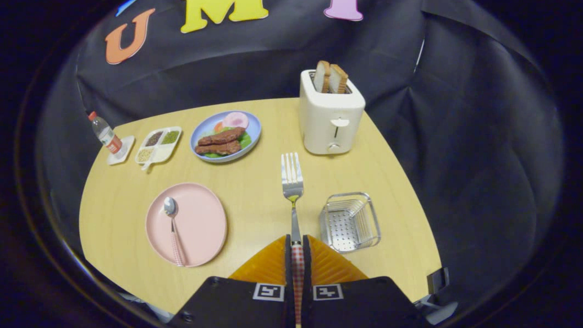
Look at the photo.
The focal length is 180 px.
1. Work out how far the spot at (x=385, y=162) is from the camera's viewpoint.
43.7 centimeters
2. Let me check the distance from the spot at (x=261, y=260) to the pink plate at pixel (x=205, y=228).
27.3 centimeters
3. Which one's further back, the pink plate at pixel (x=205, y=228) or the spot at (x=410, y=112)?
The spot at (x=410, y=112)
